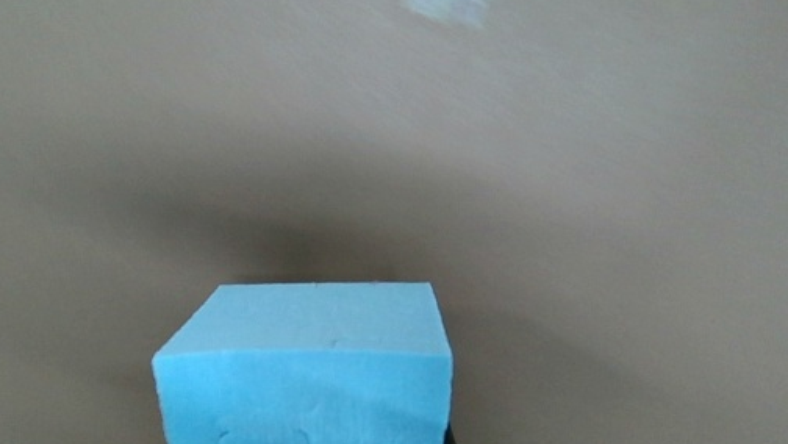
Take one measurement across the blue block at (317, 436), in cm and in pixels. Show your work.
Physical size ≈ 5.9 cm
Edge pixels: (166, 436), (443, 436)
Apparent size = 443 - 166 = 277 px
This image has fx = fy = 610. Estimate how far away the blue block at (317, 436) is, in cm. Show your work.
Distance from the camera = focal length · physical size / apparent size = 610 · 5.9 / 277 = 13.0 cm
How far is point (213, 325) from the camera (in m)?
0.138
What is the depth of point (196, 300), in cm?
21.4
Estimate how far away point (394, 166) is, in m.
0.204
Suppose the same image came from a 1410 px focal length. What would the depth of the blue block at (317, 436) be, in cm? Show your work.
Distance from the camera = focal length · physical size / apparent size = 1410 · 5.9 / 277 = 30.0 cm
